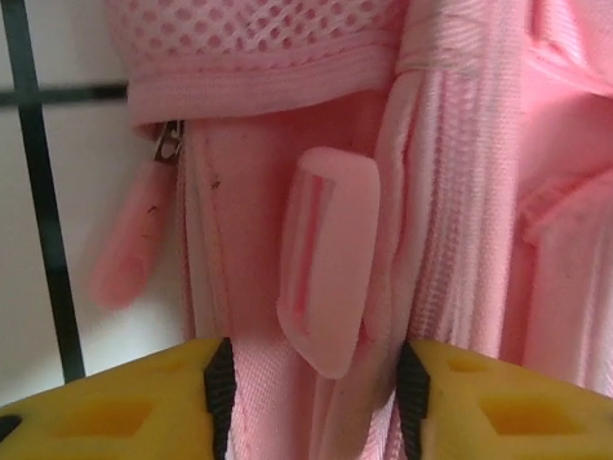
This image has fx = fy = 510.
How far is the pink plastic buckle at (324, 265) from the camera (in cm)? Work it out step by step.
Real span ≈ 3.8 cm
Edges: (311, 364), (341, 151)
Span in pixels = √((341 - 311)² + (364 - 151)²) = 215 px
Depth = focal length · real span / span in pixels = 510 · 3.8 / 215 = 9.0 cm
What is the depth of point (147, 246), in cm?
10.7
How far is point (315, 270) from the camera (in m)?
0.09
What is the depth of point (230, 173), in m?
0.10
